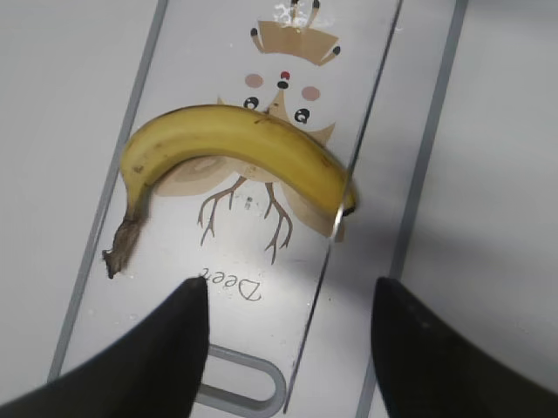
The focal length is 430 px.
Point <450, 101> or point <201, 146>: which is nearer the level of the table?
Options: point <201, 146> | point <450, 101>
point <450, 101>
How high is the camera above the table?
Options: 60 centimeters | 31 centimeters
31 centimeters
